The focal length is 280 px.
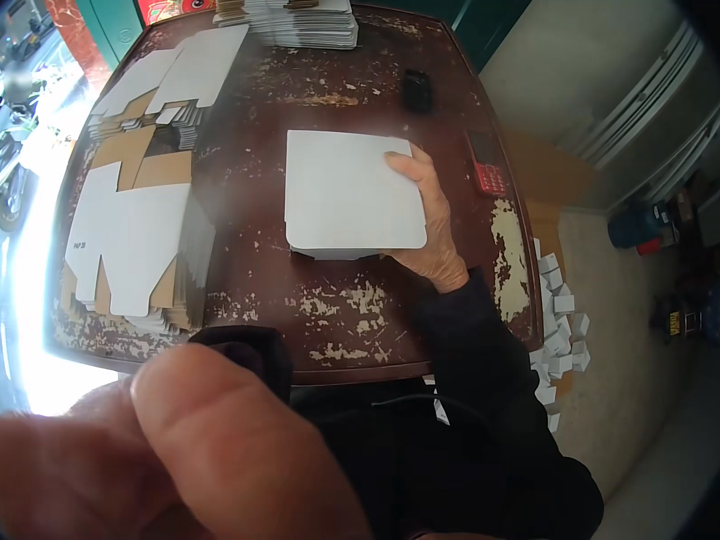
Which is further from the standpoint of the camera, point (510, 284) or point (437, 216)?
point (510, 284)

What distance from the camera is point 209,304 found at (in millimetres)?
314

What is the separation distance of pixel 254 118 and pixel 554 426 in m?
1.872

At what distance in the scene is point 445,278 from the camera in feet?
0.912

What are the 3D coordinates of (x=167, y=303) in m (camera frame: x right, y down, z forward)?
(-0.182, 0.032, 0.215)

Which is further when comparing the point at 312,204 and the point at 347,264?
the point at 347,264

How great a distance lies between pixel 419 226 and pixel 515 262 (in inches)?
11.32

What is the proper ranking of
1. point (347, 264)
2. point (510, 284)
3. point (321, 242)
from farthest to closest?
point (510, 284) → point (347, 264) → point (321, 242)

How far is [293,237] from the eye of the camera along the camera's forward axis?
0.195 metres

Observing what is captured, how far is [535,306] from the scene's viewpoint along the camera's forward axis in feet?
1.310

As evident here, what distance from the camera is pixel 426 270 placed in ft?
0.878

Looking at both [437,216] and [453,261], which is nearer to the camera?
[437,216]

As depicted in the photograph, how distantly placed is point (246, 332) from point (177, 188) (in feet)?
0.582

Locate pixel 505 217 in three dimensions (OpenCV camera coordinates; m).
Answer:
(0.255, -0.091, 0.431)

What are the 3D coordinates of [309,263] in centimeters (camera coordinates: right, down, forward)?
(-6.4, -0.8, 35.1)

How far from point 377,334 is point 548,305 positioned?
1.163 metres

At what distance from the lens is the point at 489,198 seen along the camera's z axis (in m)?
0.428

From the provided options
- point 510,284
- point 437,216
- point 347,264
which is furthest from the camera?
point 510,284

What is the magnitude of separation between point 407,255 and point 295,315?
0.165m

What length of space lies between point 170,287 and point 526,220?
0.527 m

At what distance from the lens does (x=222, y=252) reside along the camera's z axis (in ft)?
1.079

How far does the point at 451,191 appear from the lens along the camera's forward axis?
1.372 ft

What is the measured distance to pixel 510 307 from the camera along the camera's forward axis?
0.398 m
